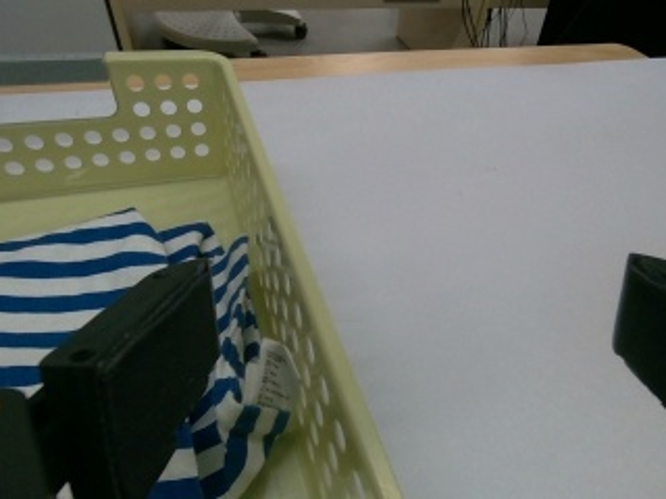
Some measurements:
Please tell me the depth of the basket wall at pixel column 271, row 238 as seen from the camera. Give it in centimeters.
19.2
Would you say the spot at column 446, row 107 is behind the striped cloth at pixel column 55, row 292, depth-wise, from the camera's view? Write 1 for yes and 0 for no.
1
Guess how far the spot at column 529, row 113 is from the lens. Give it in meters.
0.425
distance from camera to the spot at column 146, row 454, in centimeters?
7.0
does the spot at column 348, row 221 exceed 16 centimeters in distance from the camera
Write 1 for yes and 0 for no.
1
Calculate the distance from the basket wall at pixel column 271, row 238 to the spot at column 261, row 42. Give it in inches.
77.1
